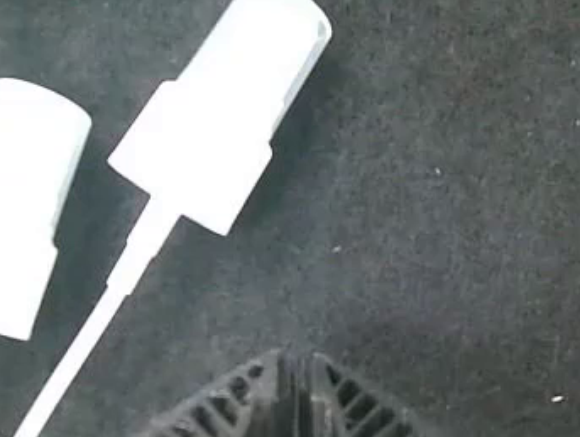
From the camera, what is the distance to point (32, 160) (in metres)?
0.132

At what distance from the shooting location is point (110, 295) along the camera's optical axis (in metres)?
0.133

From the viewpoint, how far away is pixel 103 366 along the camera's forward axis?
0.459ft

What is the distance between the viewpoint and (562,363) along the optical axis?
13.5 cm

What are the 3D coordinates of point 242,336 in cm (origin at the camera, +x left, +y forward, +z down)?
(0.9, 13.9, 2.1)

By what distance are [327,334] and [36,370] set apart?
5.3 centimetres

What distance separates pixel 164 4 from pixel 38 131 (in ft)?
0.118

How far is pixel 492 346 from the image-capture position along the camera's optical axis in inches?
5.38

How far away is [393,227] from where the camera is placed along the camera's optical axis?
0.141 m

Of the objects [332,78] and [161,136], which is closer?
[161,136]

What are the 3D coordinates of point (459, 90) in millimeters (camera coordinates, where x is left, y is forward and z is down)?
(-32, 144, -24)

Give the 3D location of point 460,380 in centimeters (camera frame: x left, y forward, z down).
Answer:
(-3.1, 13.6, 2.9)

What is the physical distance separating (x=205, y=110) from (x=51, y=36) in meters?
0.042

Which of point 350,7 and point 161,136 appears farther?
point 350,7

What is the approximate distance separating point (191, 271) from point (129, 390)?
0.078 ft

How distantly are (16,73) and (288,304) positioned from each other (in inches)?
2.61

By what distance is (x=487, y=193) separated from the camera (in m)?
0.141

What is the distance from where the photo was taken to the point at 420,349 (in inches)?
5.40

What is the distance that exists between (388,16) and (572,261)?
0.189 feet

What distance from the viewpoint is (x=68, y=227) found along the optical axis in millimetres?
145
